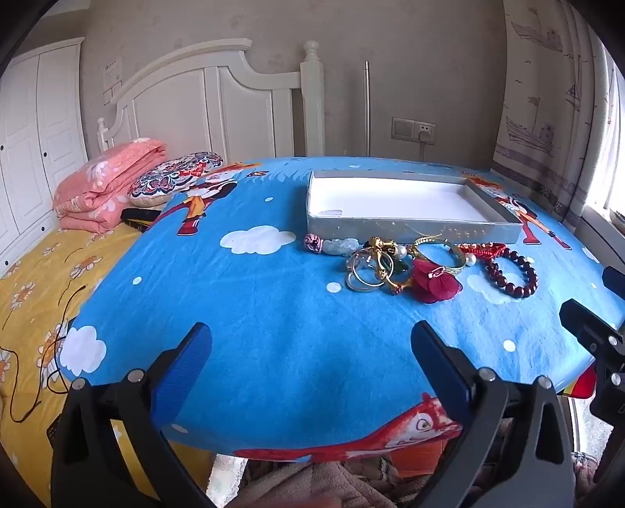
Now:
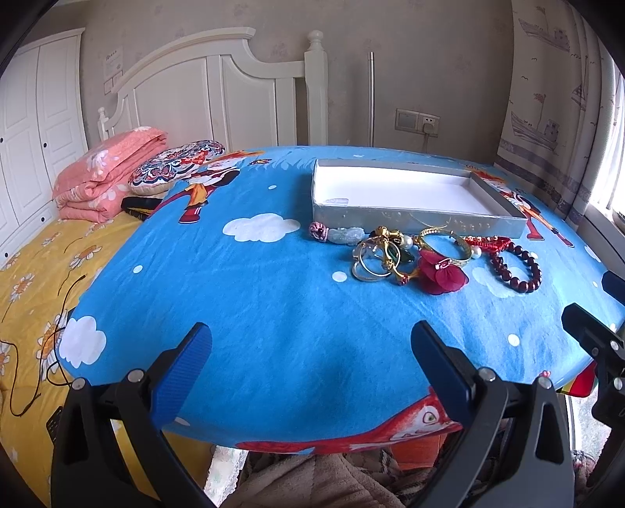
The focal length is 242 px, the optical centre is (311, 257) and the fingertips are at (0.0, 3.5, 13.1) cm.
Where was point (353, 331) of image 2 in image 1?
[348, 340]
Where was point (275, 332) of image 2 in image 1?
[271, 342]
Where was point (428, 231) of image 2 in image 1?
[422, 240]
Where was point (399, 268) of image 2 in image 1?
[393, 277]
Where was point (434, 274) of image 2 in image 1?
[428, 283]
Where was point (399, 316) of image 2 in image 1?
[393, 325]
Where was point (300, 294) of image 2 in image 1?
[296, 305]
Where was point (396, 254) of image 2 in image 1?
[390, 264]
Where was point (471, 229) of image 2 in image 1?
[466, 237]
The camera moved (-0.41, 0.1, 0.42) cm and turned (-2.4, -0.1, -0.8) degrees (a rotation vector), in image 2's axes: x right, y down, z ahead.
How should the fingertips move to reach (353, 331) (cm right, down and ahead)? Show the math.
Match in image 1: (348, 340)
Lens distortion: small
Corrected for the turn = (348, 340) rotated by (2.4, 0.1, 0.8) degrees = (347, 329)
Parallax in x = 347 - 353 = -6 px, too small to triangulate
Depth by eye ≈ 15.8 cm
Right of the camera ≈ 2.9 cm
Down from the camera ≈ 5.1 cm
From the fingertips = (right, down, depth) - fingertips = (2.9, 5.1, 15.8) - (0.0, 3.5, 13.1) = (2.9, 1.6, 2.7) cm
Is that point where the fingertips would close? no
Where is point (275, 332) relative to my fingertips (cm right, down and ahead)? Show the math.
Match in image 1: (271, 342)
Lens distortion: small
Corrected for the turn = (271, 342) rotated by (2.4, 0.1, 0.8) degrees = (271, 330)
Parallax in x = 271 - 275 = -4 px, too small to triangulate
Depth by eye ≈ 15.9 cm
Right of the camera ≈ -2.5 cm
Down from the camera ≈ 5.2 cm
From the fingertips = (right, down, depth) - fingertips = (-2.5, 5.2, 15.9) - (0.0, 3.5, 13.1) = (-2.5, 1.7, 2.8) cm
Is that point where the fingertips would close? no
